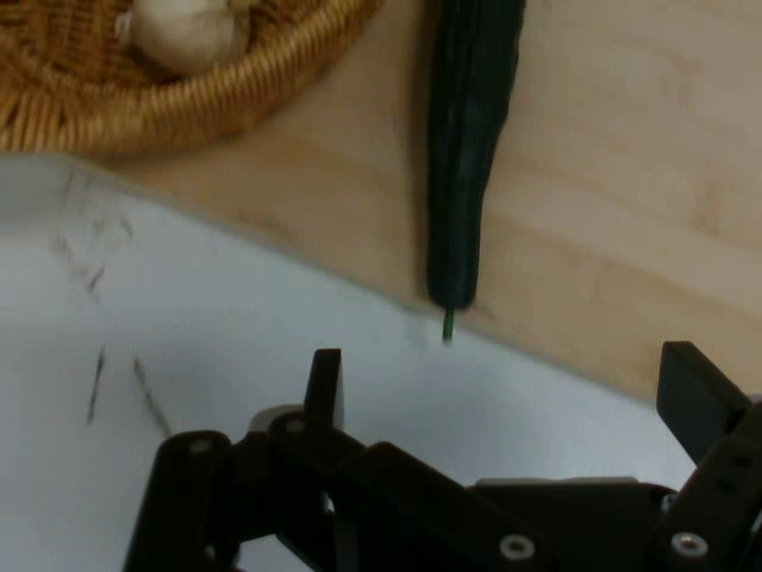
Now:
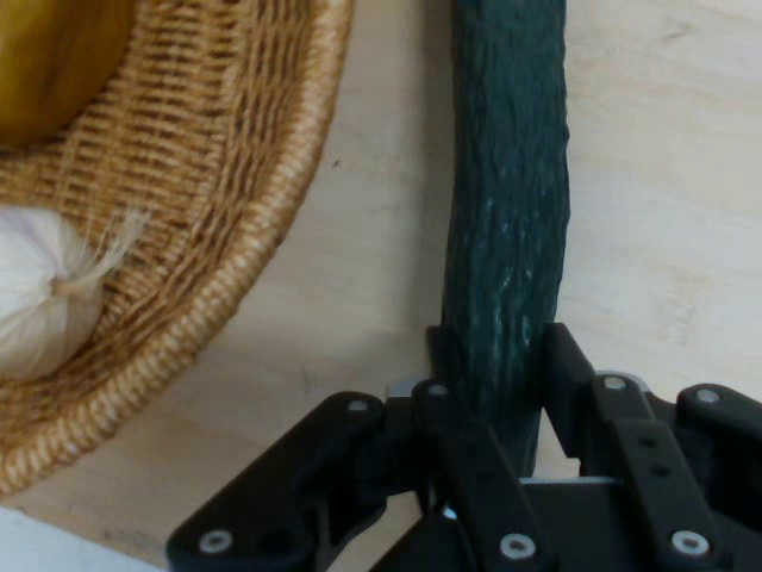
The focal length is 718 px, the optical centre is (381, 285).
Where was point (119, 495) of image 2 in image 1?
[251, 189]
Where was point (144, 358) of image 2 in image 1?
[317, 14]
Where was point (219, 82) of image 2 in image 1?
out of view
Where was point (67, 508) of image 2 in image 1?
[211, 196]
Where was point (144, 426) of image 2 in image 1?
[270, 143]
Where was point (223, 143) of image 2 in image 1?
out of view
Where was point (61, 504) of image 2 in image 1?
[206, 193]
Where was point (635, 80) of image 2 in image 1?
out of view
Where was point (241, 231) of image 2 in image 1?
out of view
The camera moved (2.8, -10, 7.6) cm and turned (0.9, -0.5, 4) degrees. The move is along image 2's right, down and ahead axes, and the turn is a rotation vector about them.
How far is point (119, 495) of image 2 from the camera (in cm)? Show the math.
Same point in image 1: (251, 189)
Lens distortion: small
With the camera's turn undone = (251, 189) rotated by (-0.9, 0.5, -4) degrees = (252, 210)
Parallax in y = 210 - 495 = -285 px
Pixels from centre = 210 - 285 = -75 px
Depth = (focal length × move down - pixels from centre × move ahead) / parallax = (718 × (-10) - (-75) × 7.6) / (-285) = (-7180 - (-570)) / (-285) = -6610 / (-285) = 23.2 cm
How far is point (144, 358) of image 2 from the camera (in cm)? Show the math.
Same point in image 1: (317, 14)
Lens distortion: small
With the camera's turn undone = (317, 14) rotated by (-0.9, 0.5, -4) degrees = (305, 32)
Parallax in y = 32 - 358 = -326 px
Pixels from centre = 32 - 285 = -253 px
Depth = (focal length × move down - pixels from centre × move ahead) / parallax = (718 × (-10) - (-253) × 7.6) / (-326) = (-7180 - (-1922.8)) / (-326) = -5257.2 / (-326) = 16.1 cm
